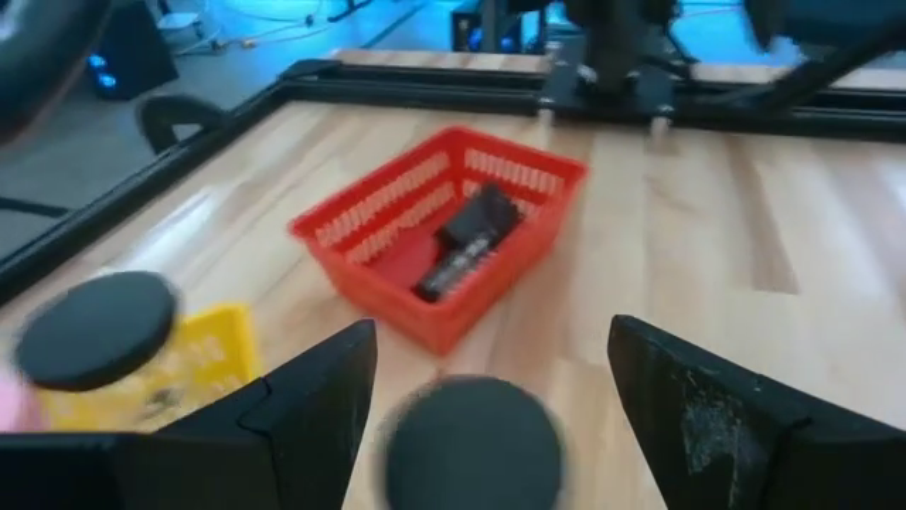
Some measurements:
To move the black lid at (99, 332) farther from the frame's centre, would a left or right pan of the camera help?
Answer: right
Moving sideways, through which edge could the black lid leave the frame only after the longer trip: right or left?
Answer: right
